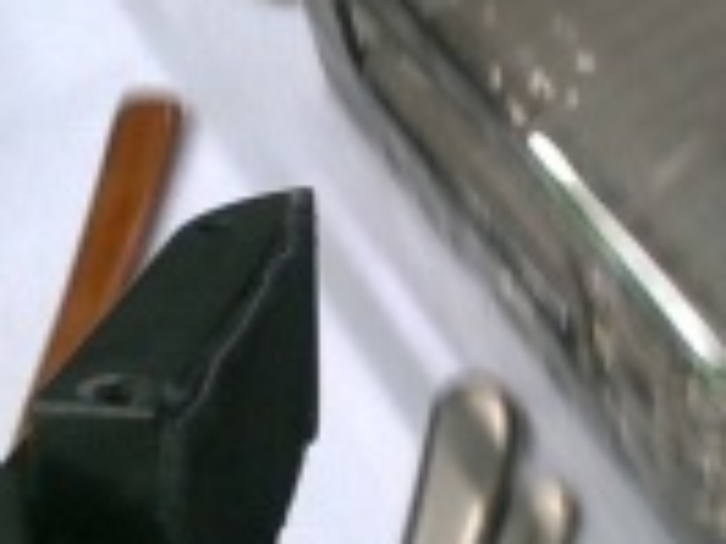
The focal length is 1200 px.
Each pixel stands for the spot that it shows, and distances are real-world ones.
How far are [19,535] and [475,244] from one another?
0.574 ft

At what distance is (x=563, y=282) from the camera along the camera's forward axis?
0.637 feet

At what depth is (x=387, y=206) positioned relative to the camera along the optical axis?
269 mm

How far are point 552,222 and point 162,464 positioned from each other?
12.0cm

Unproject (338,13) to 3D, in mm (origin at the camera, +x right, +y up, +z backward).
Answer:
(-4, 52, -238)

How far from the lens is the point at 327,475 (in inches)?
9.36

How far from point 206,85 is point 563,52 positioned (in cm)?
8.8

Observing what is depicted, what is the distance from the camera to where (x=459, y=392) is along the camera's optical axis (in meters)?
0.235

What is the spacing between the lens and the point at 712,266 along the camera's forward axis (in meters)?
0.244

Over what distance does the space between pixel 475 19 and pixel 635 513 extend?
0.433ft

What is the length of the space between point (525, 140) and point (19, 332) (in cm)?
13.9

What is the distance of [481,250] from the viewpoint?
23.3cm

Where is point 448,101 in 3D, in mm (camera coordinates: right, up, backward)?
(15, 29, -199)

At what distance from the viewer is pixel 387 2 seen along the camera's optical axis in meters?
0.201

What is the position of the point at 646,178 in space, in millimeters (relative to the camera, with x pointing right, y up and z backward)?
(63, 21, -259)

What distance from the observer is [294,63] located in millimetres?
297

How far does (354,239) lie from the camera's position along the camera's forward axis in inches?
10.45
